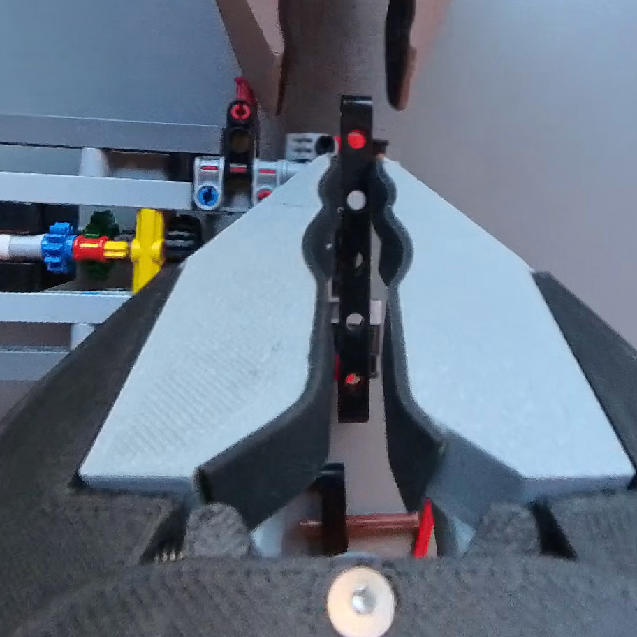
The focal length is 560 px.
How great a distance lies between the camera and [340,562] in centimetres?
5.8

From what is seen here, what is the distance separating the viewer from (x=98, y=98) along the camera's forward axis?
7.67 inches

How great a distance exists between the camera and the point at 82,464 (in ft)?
0.235

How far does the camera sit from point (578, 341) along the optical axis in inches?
3.22

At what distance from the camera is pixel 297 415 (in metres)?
0.074

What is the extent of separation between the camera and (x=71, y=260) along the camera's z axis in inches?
6.31

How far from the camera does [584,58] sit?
17.2 cm

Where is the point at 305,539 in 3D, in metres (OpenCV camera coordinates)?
(-0.003, 0.071, 0.210)

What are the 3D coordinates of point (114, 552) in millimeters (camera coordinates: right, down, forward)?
(-20, 22, 64)

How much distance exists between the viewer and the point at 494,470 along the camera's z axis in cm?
6.8

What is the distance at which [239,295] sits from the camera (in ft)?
0.302
